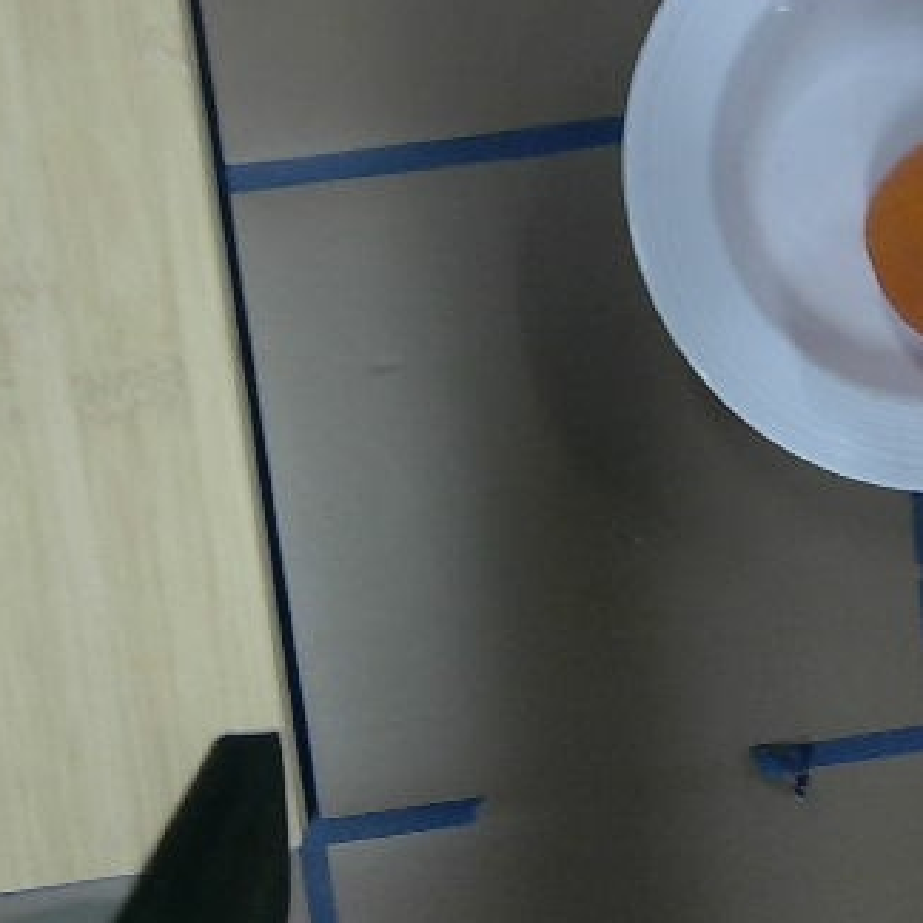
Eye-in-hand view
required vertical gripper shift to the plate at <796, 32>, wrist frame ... 11.4 cm up
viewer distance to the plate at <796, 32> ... 46.3 cm
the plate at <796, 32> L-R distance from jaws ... 6.3 cm right
